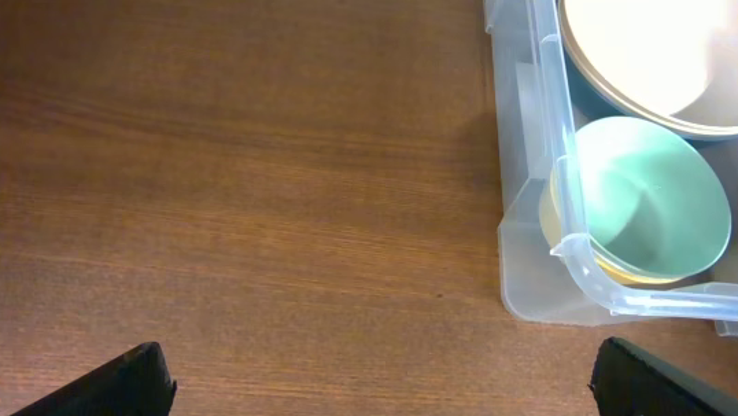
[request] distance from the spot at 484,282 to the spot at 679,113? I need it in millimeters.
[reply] Around 240 mm, point to point.
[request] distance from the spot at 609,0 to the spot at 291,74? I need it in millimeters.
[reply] Around 305 mm, point to point.
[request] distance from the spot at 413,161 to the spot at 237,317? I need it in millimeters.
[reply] Around 180 mm, point to point.
